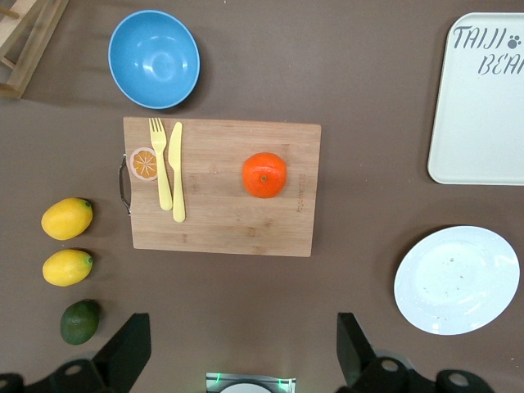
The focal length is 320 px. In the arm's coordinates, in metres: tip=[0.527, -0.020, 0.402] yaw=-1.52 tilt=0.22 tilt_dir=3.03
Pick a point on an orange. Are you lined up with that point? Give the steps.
Orange: pixel (264, 171)
Where the gripper would land: (265, 174)
Offset right in the image ≈ 0.000 m
Offset up in the image ≈ 0.005 m
Image right, in the arm's axes = (cos(yaw), sin(yaw)) = (cos(-1.52), sin(-1.52)) = (0.051, -0.999)
Image up, in the arm's axes = (-sin(yaw), cos(yaw)) = (0.999, 0.051)
Move = offset right × image right + offset up × image up = 0.000 × (0.051, -0.999) + 0.005 × (0.999, 0.051) = (0.005, 0.000) m
Target = tip + move = (0.527, -0.020) + (0.005, 0.000) = (0.532, -0.020) m
Length of the move = √(0.005² + 0.000²) = 0.005 m
Lined up (within 0.02 m)? 0.005 < 0.02, so yes
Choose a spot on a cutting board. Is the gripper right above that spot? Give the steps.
Cutting board: pixel (230, 221)
Where the gripper would land: (265, 174)
Offset right in the image ≈ -0.065 m
Offset up in the image ≈ -0.097 m
Image right, in the arm's axes = (cos(yaw), sin(yaw)) = (cos(-1.52), sin(-1.52)) = (0.051, -0.999)
Image up, in the arm's axes = (-sin(yaw), cos(yaw)) = (0.999, 0.051)
Move = offset right × image right + offset up × image up = -0.065 × (0.051, -0.999) + (-0.097) × (0.999, 0.051) = (-0.100, 0.060) m
Target = tip + move = (0.527, -0.020) + (-0.100, 0.060) = (0.427, 0.040) m
Length of the move = √((-0.100)² + 0.060²) = 0.117 m
Lined up (within 0.02 m)? 0.117 ≥ 0.02, so no
